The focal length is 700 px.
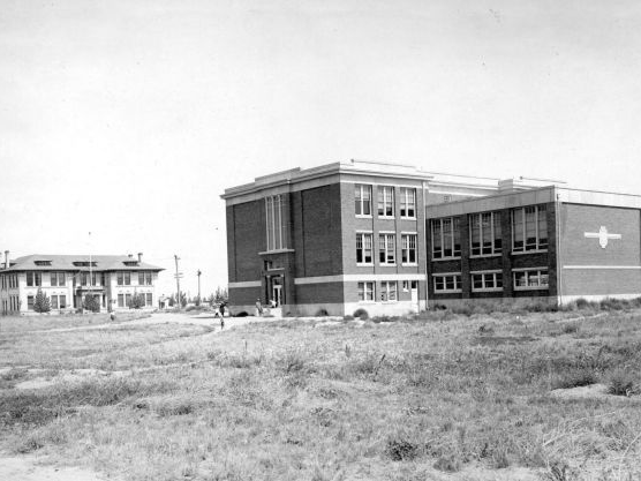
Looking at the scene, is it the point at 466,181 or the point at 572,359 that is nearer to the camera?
the point at 572,359

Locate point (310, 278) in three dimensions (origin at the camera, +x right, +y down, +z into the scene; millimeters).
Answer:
(-785, 3044, 55590)

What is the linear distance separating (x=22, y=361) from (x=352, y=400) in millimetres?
15734

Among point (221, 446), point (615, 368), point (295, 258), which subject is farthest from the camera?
point (295, 258)

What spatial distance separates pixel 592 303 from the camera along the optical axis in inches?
1939

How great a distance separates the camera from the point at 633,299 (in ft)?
176

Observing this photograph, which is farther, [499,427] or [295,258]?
[295,258]

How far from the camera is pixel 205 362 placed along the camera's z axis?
22.6 m

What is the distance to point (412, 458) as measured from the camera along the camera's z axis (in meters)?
9.96

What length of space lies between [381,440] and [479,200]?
47.4 metres

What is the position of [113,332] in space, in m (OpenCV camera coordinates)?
(-13.11, 5.84, 43.97)

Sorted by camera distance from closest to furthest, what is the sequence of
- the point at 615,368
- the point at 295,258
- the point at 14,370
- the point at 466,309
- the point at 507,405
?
the point at 507,405, the point at 615,368, the point at 14,370, the point at 466,309, the point at 295,258

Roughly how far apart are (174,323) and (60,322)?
15799mm

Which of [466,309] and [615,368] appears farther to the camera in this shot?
[466,309]

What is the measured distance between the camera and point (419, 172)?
58073 millimetres

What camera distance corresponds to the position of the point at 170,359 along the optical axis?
951 inches

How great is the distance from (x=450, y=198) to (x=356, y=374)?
47.4 m

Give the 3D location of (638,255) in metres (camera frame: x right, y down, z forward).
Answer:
(25.60, 1.21, 56.16)

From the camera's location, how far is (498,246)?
180 feet

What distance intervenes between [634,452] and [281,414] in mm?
6263

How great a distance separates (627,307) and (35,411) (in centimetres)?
4283

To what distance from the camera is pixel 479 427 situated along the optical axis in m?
11.4

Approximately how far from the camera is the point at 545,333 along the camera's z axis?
92.5ft
